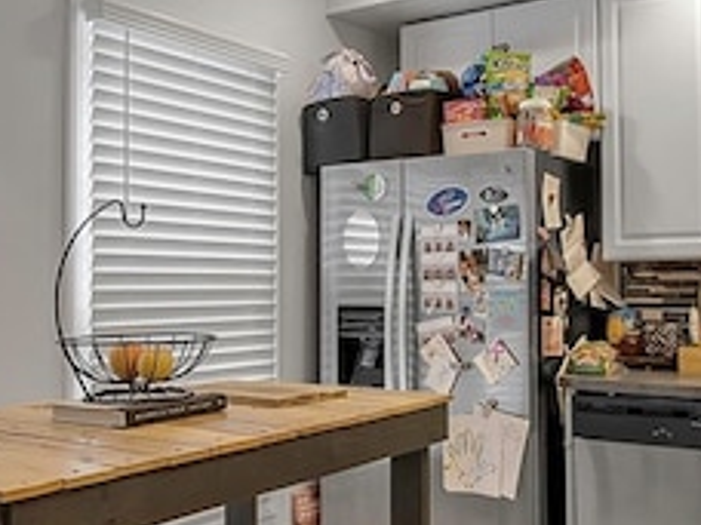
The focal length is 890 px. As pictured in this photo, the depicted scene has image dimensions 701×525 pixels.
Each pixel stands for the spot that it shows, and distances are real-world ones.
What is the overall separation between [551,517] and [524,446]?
33 centimetres

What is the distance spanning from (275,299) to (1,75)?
1405 mm

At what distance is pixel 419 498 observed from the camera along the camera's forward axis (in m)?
2.03

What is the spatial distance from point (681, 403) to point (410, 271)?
109 centimetres

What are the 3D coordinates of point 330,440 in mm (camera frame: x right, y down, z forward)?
(-38, 346, 1723)

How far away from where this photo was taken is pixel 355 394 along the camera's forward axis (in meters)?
2.12

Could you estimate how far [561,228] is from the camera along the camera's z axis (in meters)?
3.37

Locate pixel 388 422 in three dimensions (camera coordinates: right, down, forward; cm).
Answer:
(8, 34, 189)

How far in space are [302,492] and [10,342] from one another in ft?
5.15

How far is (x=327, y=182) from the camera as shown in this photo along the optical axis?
373 centimetres

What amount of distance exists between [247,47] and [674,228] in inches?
70.6

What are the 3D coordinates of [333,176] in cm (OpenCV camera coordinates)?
(-7, -35, 370)

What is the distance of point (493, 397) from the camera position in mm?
3298

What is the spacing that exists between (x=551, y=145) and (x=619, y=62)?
526mm

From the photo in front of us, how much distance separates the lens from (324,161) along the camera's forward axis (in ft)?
12.3

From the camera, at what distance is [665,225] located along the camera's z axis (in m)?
3.45

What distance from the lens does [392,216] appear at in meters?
3.55

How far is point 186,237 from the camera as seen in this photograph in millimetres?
3269
